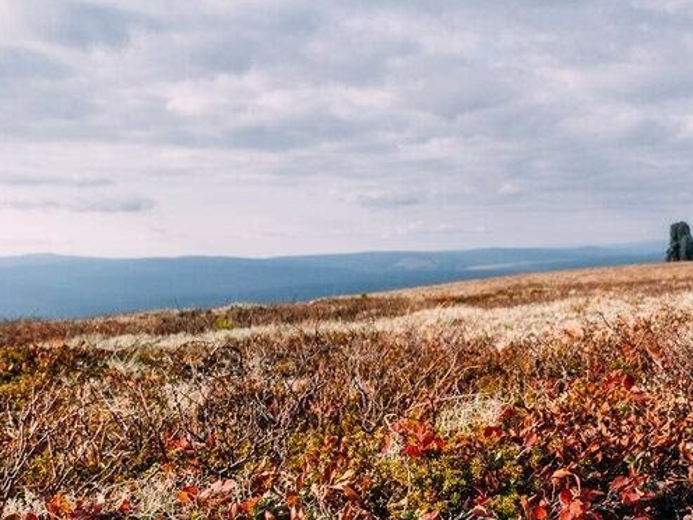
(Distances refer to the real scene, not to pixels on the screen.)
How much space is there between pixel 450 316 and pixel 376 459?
1578 centimetres

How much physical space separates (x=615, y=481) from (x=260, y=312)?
23.9 metres

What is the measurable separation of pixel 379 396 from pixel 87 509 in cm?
345

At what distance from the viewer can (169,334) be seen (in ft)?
72.0

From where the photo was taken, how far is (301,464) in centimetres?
595

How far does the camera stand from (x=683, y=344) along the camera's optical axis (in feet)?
24.7

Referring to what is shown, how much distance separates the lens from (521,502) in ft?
15.2

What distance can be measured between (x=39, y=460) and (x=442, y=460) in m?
3.89

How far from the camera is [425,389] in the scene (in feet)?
25.9

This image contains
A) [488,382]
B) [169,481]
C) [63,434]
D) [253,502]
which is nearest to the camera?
[253,502]

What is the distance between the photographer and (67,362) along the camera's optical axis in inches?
610

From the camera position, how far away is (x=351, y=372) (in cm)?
870

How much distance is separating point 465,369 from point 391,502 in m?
4.30

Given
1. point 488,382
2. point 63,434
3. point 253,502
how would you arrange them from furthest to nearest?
point 488,382, point 63,434, point 253,502

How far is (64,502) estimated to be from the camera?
5102 mm

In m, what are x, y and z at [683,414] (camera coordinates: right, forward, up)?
(3.25, 5.46, -1.52)

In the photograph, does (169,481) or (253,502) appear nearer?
(253,502)

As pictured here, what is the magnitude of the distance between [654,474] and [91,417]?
6.38m

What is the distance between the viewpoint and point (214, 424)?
23.9ft

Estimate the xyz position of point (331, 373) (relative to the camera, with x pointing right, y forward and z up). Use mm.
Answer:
(-83, 9117, -1617)

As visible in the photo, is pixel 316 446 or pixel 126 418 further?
pixel 126 418

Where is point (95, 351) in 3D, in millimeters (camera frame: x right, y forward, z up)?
(-5490, 17137, -2260)

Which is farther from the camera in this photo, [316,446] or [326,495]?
[316,446]
